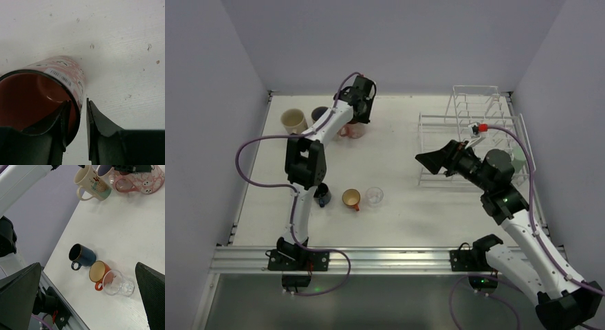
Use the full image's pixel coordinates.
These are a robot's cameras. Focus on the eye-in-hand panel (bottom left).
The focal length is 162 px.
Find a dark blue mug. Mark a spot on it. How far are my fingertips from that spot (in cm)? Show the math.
Where the fingertips would meet: at (87, 261), depth ≈ 14.9 cm
Dark blue mug: at (82, 255), depth ≈ 52.4 cm
Ahead = object depth - fingertip depth = 52.4 - 14.9 = 37.5 cm
Right of the fingertips ≈ -1.8 cm
Down from the fingertips ≈ 2.8 cm
Straight-line distance = √(ahead² + right² + down²) = √(37.5² + (-1.8)² + 2.8²) = 37.6 cm
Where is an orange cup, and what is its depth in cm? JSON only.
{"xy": [98, 273], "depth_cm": 46.2}
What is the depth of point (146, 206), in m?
0.50
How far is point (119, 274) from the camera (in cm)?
46.8
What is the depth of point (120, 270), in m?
0.47
